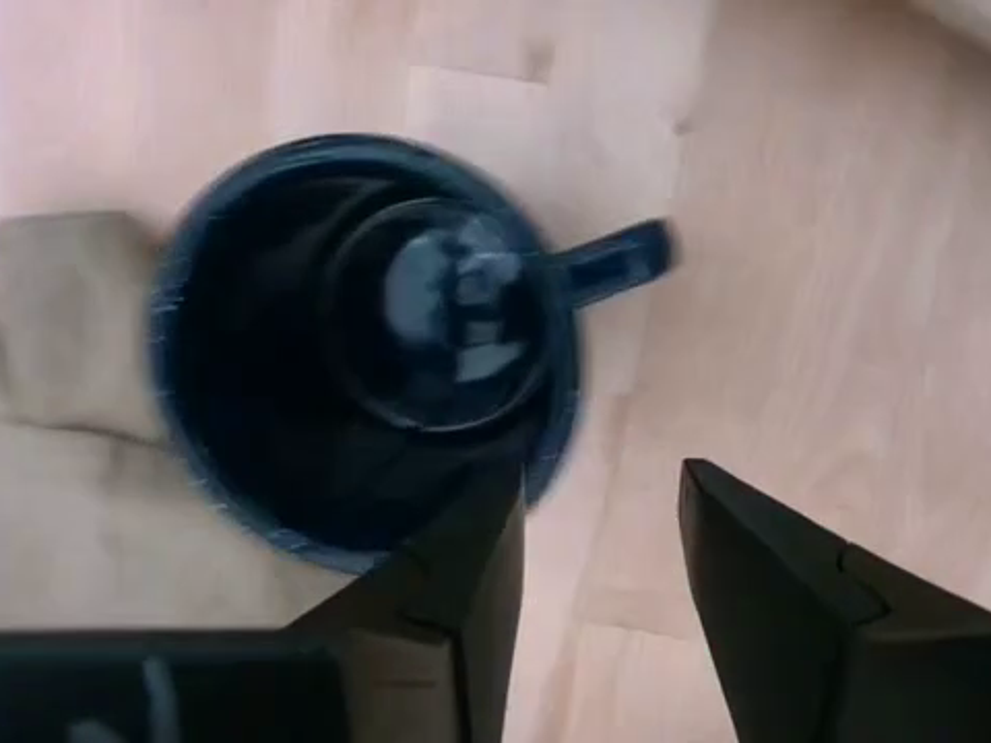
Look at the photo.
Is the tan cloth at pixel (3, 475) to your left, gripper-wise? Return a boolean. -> true
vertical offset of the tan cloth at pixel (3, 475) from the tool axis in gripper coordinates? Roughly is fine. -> 5 cm down
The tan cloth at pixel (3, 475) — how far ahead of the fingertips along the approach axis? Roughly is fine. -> 10 cm
